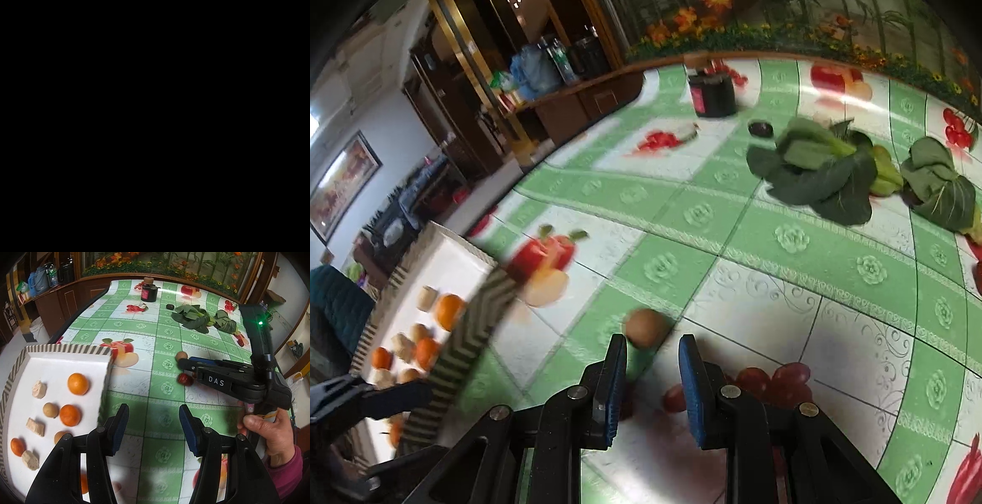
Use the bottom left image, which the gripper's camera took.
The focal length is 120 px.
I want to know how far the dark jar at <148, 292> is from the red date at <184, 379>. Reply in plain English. A string stretched from the dark jar at <148, 292> to the red date at <184, 379> would measure 32.8 cm.
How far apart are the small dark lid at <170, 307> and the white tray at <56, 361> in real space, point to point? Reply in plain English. The vector from the small dark lid at <170, 307> to the white tray at <56, 361> has a length of 35.3 cm.
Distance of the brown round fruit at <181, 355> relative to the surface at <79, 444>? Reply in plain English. Between the surface at <79, 444> and the brown round fruit at <181, 355>, the distance is 20.0 cm.
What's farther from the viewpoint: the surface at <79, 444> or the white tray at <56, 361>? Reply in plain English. Comparing the white tray at <56, 361> and the surface at <79, 444>, the more distant object is the white tray at <56, 361>.
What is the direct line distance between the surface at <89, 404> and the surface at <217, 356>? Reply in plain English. As the crow flies, the surface at <89, 404> to the surface at <217, 356> is 28.0 cm.
